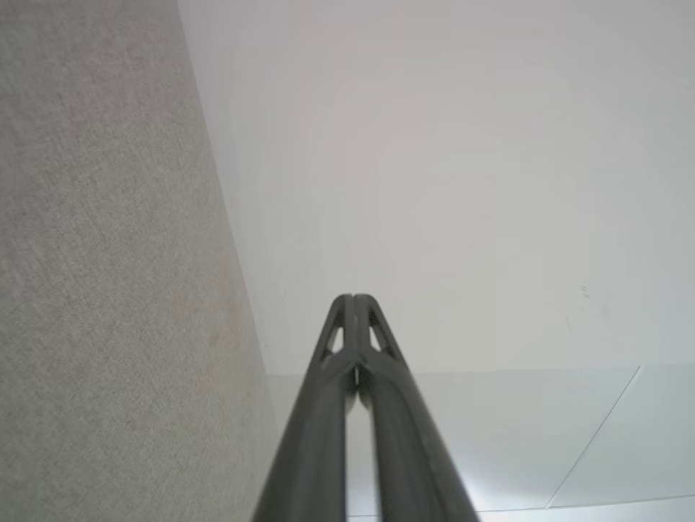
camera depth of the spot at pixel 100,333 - 19.2 cm
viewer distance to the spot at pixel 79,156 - 18.0 cm
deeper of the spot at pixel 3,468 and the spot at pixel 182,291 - The spot at pixel 182,291
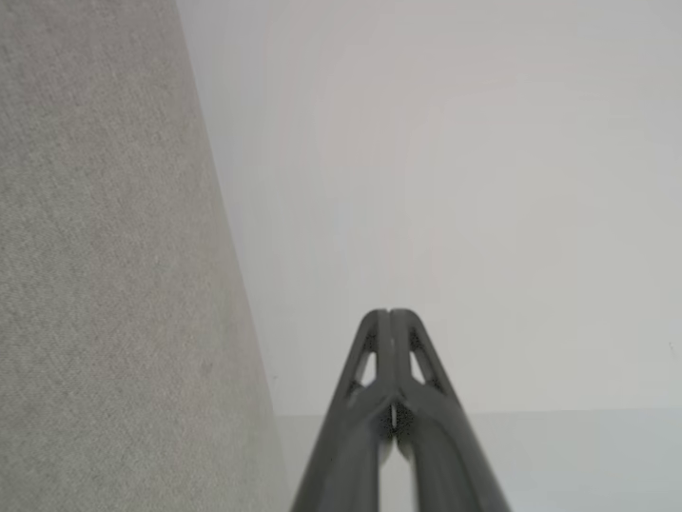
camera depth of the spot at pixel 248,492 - 41.2 cm
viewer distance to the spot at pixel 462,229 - 57.7 cm
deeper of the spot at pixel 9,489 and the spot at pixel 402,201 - The spot at pixel 402,201
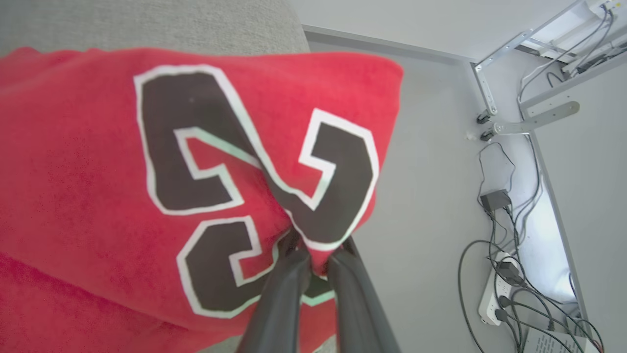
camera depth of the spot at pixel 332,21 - 65.2 cm
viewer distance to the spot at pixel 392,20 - 68.6 cm
